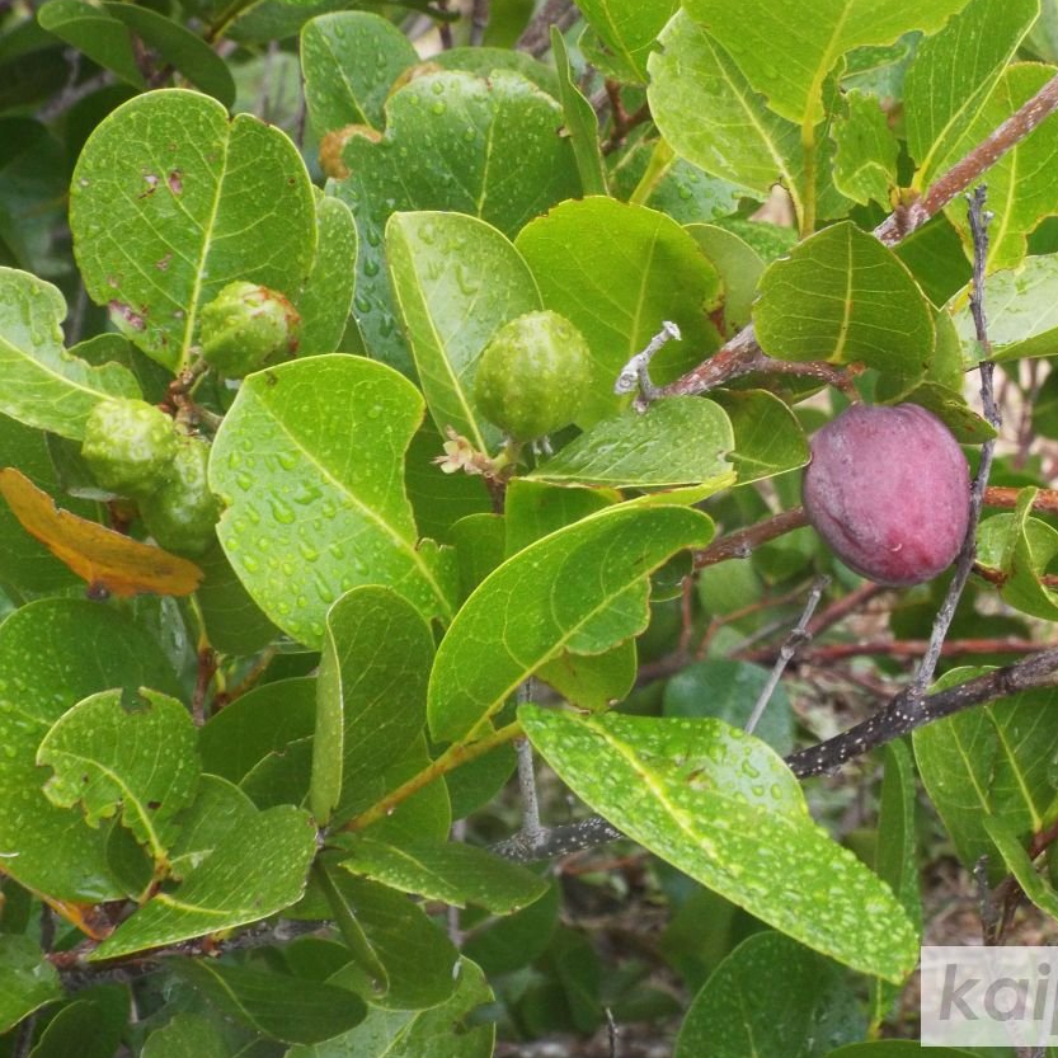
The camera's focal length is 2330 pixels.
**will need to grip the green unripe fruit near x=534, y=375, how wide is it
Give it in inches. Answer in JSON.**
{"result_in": 0.8}

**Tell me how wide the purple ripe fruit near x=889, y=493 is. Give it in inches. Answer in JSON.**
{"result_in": 1.1}

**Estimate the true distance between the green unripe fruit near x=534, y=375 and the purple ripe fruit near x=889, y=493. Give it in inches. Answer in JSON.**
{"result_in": 2.5}

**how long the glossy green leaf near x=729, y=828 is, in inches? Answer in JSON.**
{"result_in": 2.7}

